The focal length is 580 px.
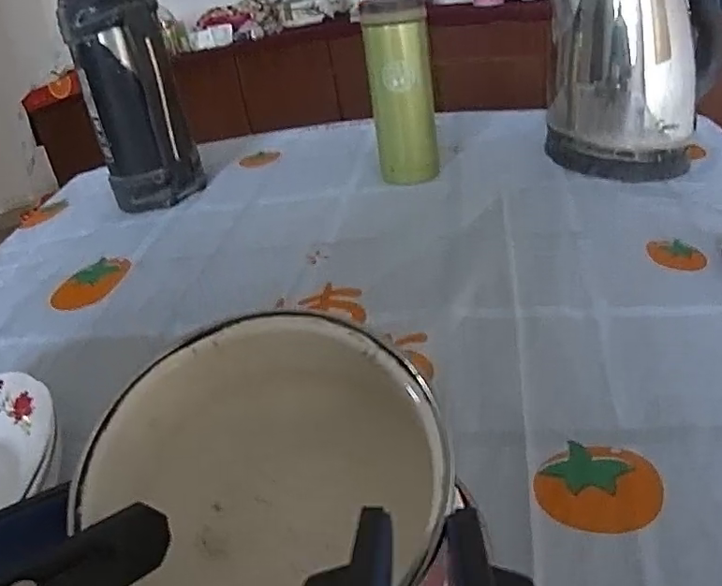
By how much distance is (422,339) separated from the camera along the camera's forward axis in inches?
13.90

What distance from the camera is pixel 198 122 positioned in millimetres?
2382

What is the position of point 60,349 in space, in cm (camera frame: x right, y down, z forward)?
(-25.0, 3.8, 42.9)

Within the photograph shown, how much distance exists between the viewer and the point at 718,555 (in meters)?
0.20

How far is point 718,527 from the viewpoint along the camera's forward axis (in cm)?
20.7

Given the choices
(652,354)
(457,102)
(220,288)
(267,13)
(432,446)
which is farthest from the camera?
(267,13)

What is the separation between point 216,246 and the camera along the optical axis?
51.9cm

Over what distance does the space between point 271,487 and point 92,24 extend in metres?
0.55

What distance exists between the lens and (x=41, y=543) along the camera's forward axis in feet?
0.42

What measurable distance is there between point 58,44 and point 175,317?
277.9 centimetres

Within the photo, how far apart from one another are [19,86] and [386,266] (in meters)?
3.33

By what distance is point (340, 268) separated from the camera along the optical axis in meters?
0.44

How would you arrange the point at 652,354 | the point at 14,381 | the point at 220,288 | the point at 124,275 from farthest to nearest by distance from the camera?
the point at 124,275
the point at 220,288
the point at 14,381
the point at 652,354

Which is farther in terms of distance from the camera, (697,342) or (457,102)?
(457,102)

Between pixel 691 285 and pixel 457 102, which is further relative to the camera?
pixel 457 102

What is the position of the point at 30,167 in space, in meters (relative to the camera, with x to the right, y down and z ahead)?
(-1.993, -0.826, 3.013)

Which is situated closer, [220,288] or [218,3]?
[220,288]

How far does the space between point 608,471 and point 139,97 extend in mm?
572

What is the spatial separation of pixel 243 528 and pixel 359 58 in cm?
219.0

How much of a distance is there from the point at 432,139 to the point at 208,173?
0.30 meters

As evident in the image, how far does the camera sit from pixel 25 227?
28.68 inches

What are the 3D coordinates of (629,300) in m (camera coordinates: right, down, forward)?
(0.177, 0.001, 0.353)

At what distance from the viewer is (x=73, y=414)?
1.171 ft
